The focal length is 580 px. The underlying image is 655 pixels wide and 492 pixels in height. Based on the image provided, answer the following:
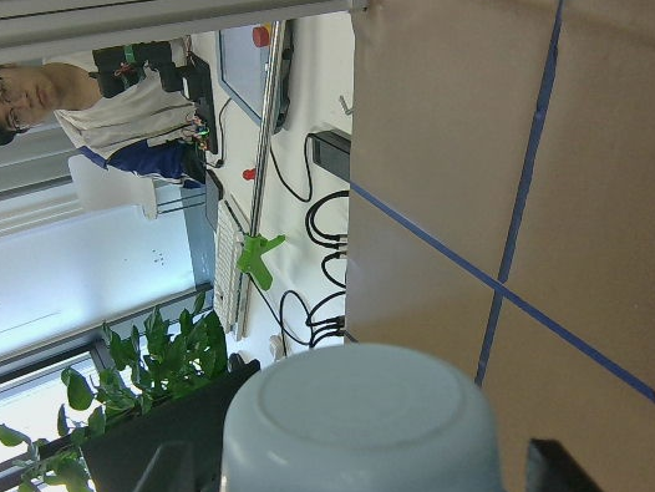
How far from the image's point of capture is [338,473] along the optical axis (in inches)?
3.93

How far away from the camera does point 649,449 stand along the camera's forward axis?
17.79 inches

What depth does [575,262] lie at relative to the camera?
45.5 cm

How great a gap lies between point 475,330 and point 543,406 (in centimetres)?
9.5

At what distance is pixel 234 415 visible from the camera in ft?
0.380

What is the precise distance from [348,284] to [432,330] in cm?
16.5

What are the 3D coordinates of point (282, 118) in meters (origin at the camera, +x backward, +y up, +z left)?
(-0.926, 0.205, 0.073)

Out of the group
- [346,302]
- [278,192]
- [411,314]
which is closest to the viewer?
[411,314]

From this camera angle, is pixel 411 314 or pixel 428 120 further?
pixel 411 314

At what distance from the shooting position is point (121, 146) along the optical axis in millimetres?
1513

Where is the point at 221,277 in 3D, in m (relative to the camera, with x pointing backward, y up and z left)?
(-1.404, -0.076, 0.260)

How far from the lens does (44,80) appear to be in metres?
1.336

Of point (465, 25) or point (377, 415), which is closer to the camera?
point (377, 415)

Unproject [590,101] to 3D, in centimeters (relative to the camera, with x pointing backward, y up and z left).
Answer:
(-40.0, 10.0, -18.1)

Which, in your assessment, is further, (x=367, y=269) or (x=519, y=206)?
(x=367, y=269)

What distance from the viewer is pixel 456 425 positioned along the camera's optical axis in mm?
106

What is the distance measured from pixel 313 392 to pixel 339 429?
1.2 centimetres

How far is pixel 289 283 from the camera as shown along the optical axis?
1.128 metres

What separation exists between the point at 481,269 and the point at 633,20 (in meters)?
0.255

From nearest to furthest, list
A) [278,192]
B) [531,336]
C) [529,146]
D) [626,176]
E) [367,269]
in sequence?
[626,176] < [529,146] < [531,336] < [367,269] < [278,192]

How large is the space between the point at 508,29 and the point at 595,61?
0.077 m

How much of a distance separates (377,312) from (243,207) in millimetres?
539

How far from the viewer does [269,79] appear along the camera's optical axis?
0.835m
